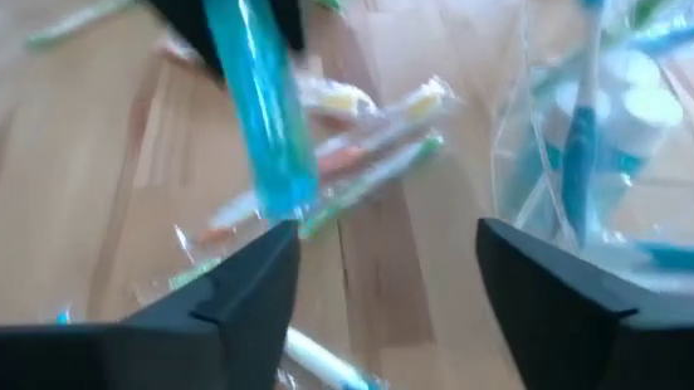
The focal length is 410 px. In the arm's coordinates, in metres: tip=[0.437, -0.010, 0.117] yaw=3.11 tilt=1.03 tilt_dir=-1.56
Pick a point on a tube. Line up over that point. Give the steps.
Tube: pixel (258, 102)
Spot straight below the gripper: (392, 351)
Gap right in the image: about -0.038 m
Gap up in the image: about 0.034 m
Image right, in the arm's axes = (cos(yaw), sin(yaw)) = (cos(3.11), sin(3.11)) = (-1.000, 0.032)
Image up, in the arm's axes = (-sin(yaw), cos(yaw)) = (-0.032, -1.000)
Move = gap right * image right + gap up * image up = -0.038 * (-1.000, 0.032) + 0.034 * (-0.032, -1.000) = (0.037, -0.035) m
Target = tip + move = (0.437, -0.010) + (0.037, -0.035) = (0.474, -0.045) m
Distance to move = sqrt(0.037^2 + (-0.035)^2) = 0.051 m
Already lined up (within 0.02 m)? 0.051 >= 0.02, so no
